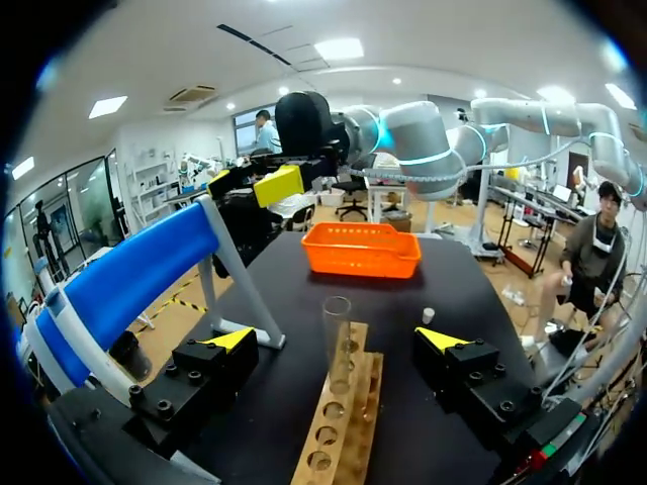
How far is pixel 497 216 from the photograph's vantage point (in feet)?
10.594

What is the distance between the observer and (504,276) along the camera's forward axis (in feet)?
5.397

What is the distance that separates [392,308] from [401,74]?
4.206 m

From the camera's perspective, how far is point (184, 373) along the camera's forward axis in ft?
0.184

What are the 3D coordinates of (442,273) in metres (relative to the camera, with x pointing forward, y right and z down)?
(0.528, 0.293, 0.056)

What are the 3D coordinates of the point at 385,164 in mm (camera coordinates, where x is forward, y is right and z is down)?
(3390, 888, -1517)

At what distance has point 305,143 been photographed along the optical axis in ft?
0.774

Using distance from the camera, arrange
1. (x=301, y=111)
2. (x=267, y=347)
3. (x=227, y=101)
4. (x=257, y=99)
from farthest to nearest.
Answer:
1. (x=257, y=99)
2. (x=227, y=101)
3. (x=267, y=347)
4. (x=301, y=111)

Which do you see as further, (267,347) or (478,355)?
(267,347)

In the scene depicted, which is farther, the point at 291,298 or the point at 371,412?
the point at 291,298

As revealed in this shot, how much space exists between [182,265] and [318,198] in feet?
12.322

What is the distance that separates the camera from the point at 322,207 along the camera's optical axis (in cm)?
378.9

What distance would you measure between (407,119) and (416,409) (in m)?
0.431

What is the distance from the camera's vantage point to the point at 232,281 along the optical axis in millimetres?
1874

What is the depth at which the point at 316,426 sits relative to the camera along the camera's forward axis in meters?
0.161

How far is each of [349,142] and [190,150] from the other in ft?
17.906

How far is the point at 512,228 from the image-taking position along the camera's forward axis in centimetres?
275.7

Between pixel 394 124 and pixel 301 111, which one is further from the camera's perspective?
pixel 394 124

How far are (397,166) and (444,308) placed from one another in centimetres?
333.1

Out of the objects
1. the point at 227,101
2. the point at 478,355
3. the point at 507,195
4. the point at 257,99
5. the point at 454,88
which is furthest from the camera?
the point at 257,99

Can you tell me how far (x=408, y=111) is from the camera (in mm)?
264

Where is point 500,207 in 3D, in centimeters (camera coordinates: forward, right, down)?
(379.1, 387.1, -104.4)

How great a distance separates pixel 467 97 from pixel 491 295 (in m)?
5.436
